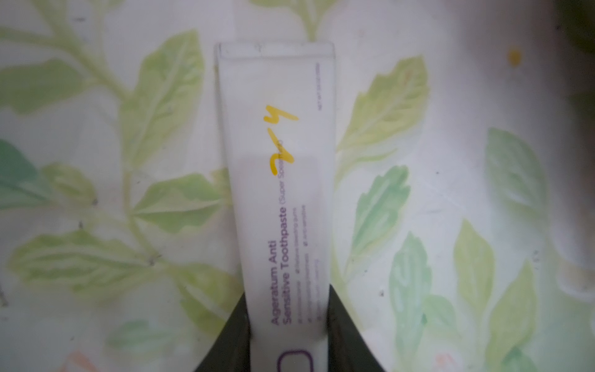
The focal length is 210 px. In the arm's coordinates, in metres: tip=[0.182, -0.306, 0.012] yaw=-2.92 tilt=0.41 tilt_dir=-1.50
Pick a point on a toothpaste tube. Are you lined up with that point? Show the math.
Toothpaste tube: at (277, 161)
Where the gripper would land: (294, 299)
Error right in the picture ~ -0.007 m
Error up in the picture ~ 0.059 m
Picture right, in the arm's axes = (cos(yaw), sin(yaw)) = (cos(-2.92), sin(-2.92)) = (-0.976, -0.220)
Picture up, in the arm's axes = (-sin(yaw), cos(yaw)) = (0.220, -0.976)
Move = error right * picture right + error up * picture up = -0.007 * (-0.976, -0.220) + 0.059 * (0.220, -0.976) = (0.020, -0.056) m
Target = tip + move = (0.182, -0.306) + (0.020, -0.056) = (0.202, -0.362) m
Length of the move = sqrt(0.020**2 + (-0.056)**2) = 0.059 m
Lined up (within 0.02 m)? 0.059 >= 0.02, so no
